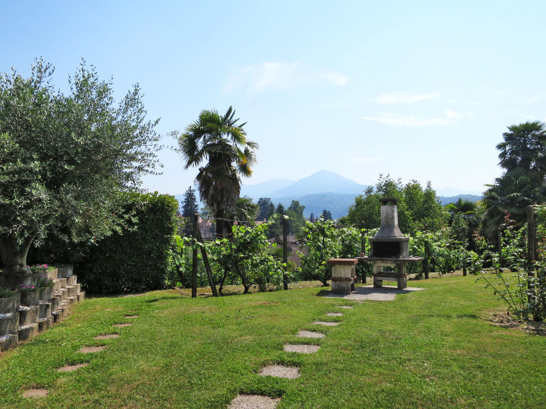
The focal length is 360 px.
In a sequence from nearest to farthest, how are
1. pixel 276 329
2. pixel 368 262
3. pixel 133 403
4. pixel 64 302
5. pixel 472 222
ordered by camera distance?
pixel 133 403 → pixel 276 329 → pixel 64 302 → pixel 368 262 → pixel 472 222

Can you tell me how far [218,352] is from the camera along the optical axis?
402 cm

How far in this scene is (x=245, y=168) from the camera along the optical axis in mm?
16281

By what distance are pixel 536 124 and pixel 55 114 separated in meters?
34.4

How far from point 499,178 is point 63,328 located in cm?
2706

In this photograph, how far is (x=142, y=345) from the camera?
4328 millimetres

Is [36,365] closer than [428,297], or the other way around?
[36,365]

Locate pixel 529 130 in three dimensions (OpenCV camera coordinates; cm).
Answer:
(2087, -602, 2941)

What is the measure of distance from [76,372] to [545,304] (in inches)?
239

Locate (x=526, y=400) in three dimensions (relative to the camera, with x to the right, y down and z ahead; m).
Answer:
(1.99, 1.54, 2.84)

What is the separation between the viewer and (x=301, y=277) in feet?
38.0

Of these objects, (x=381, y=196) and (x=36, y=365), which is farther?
(x=381, y=196)

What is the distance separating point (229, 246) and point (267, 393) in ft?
20.2

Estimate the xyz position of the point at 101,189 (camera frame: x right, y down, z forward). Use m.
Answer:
(-2.65, -0.23, 5.59)

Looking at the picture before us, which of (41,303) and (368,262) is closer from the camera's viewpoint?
(41,303)

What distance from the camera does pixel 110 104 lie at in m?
6.00

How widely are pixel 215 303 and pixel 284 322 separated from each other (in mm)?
2215

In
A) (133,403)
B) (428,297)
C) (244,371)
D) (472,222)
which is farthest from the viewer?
(472,222)

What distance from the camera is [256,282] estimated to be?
949cm

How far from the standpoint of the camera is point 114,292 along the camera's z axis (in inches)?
365

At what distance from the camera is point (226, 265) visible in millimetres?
9148

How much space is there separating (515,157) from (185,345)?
110ft

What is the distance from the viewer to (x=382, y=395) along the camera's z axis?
2.98 meters
